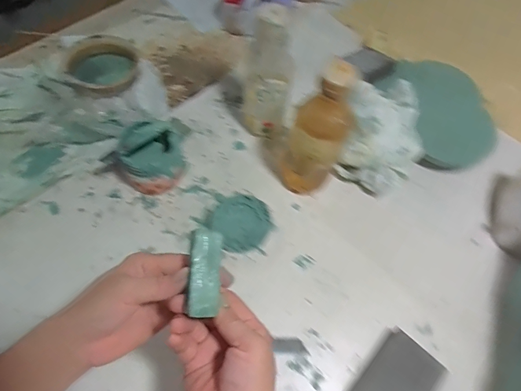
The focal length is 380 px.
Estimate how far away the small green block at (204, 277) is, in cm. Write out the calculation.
Edge pixels: (210, 229), (201, 318)
True size ~ 7.3 cm
Apparent size = sqrt((210 - 201)**2 + (318 - 229)**2) = 89 px
Depth = focal length * true size / apparent size = 380 * 7.3 / 89 = 31.2 cm
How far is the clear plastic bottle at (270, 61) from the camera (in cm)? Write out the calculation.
Edge pixels: (278, 4), (261, 136)
True size ~ 18.5 cm
Apparent size = sqrt((278 - 261)**2 + (136 - 4)**2) = 133 px
Depth = focal length * true size / apparent size = 380 * 18.5 / 133 = 52.9 cm
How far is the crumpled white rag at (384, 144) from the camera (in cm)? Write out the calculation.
Edge pixels: (373, 85), (374, 196)
True size ~ 16.2 cm
Apparent size = sqrt((374 - 373)**2 + (196 - 85)**2) = 111 px
Depth = focal length * true size / apparent size = 380 * 16.2 / 111 = 55.5 cm
